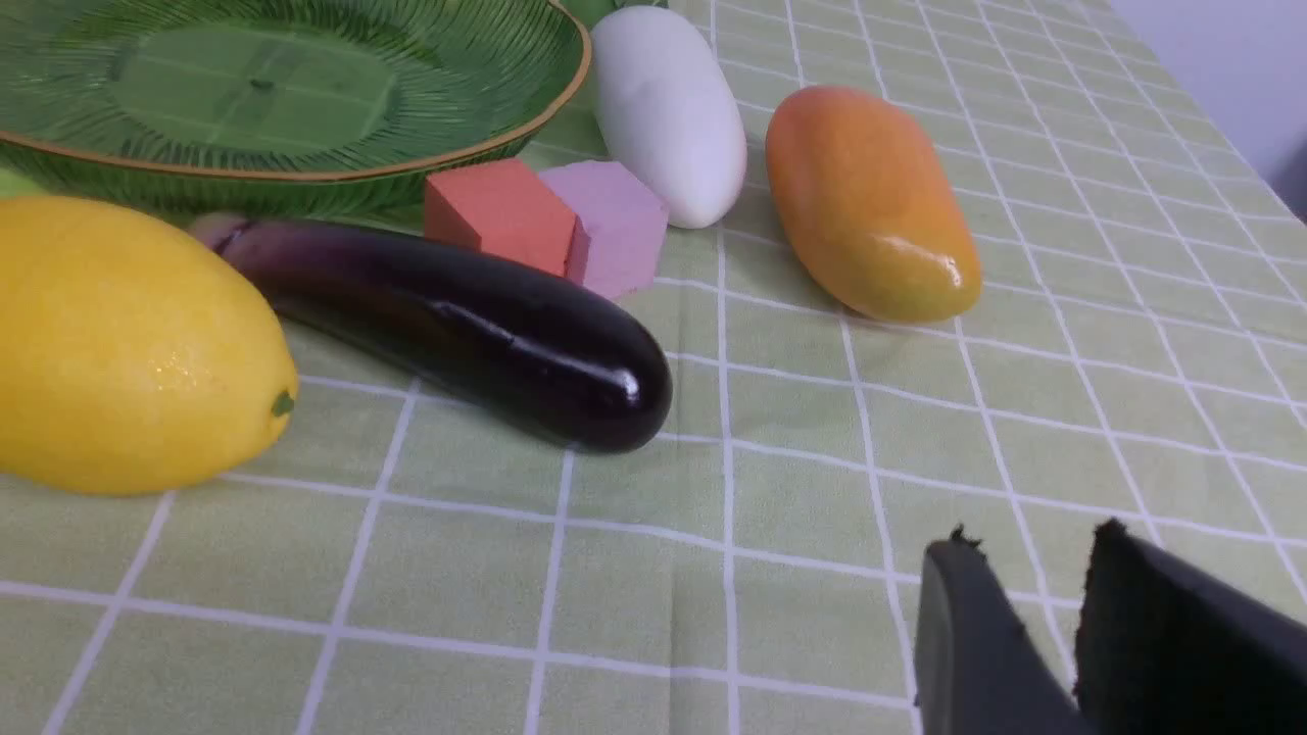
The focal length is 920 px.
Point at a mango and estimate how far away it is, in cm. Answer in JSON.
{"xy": [867, 205], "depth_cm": 32.2}
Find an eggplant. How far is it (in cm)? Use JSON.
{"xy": [448, 327], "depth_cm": 25.3}
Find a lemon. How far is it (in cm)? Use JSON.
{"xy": [123, 346], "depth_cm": 19.0}
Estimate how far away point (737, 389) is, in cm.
30.5
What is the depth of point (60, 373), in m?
0.19
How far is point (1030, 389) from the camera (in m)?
0.34
